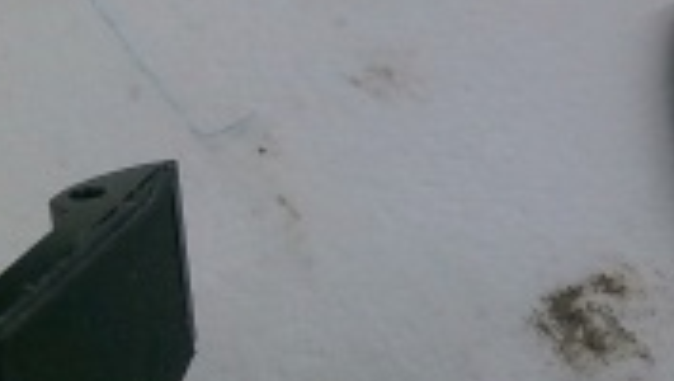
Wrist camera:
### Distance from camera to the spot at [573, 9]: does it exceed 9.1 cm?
Yes

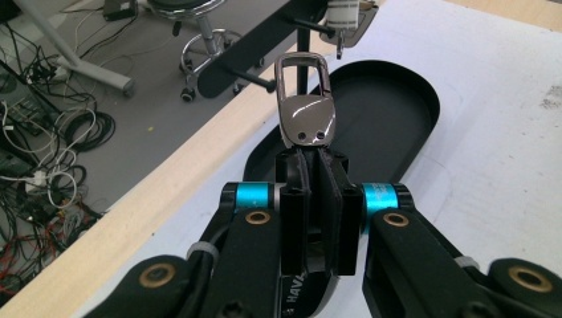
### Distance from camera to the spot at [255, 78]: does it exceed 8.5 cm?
Yes

